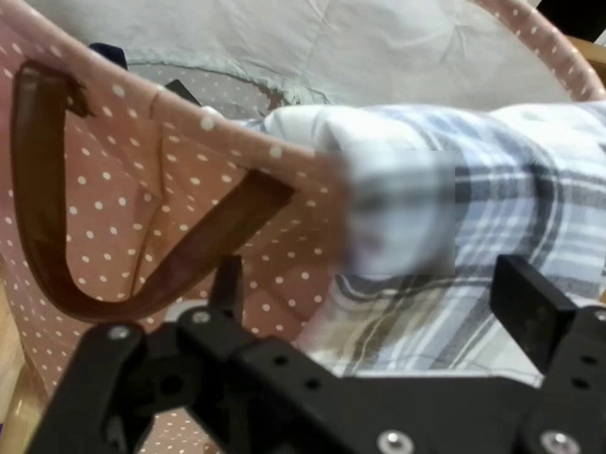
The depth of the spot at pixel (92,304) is 0.210 m.
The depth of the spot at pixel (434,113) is 0.176 m.
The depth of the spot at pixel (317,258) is 0.208 m.
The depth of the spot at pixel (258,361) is 0.091 m.
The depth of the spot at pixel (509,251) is 0.184 m.
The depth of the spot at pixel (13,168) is 0.184 m.
